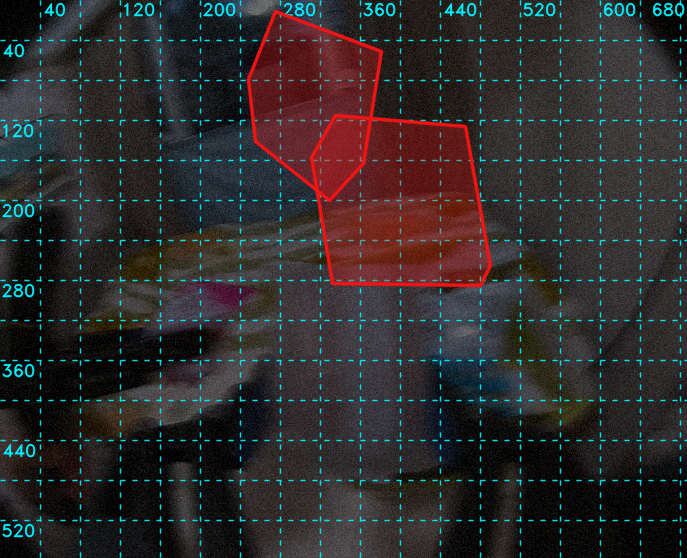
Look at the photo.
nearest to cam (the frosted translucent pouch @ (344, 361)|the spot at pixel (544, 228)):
the frosted translucent pouch @ (344, 361)
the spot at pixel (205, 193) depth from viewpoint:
1.396 metres
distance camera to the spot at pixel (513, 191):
0.969 metres
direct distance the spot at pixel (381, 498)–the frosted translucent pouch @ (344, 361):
0.268 metres
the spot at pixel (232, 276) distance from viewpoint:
0.970 metres
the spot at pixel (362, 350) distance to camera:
0.097 metres
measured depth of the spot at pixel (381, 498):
0.241 metres
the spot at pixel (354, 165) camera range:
1.459 metres
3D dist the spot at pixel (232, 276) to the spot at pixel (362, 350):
0.988 metres
